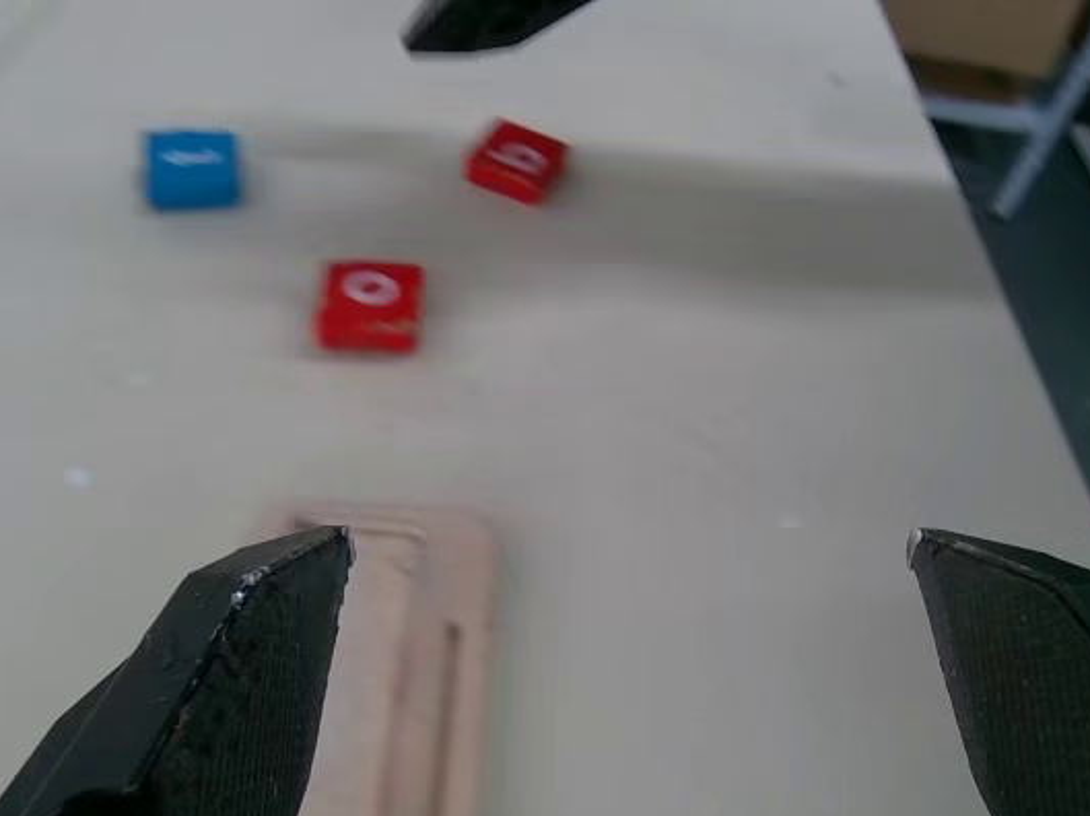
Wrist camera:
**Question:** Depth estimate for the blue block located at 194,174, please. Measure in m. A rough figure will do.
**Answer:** 0.26 m.

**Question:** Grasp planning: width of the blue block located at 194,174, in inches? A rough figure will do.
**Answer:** 1 in

